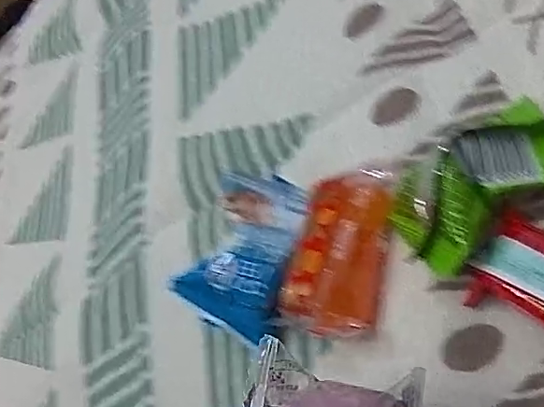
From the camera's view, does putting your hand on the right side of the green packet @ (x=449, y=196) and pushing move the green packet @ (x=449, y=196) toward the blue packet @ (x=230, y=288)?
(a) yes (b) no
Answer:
a
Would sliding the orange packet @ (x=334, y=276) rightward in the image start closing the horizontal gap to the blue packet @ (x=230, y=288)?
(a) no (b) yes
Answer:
a
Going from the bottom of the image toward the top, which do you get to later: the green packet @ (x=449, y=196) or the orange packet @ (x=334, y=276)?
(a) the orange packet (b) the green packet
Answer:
b
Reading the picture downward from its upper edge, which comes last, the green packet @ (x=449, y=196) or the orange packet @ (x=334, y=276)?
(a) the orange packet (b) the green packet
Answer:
a
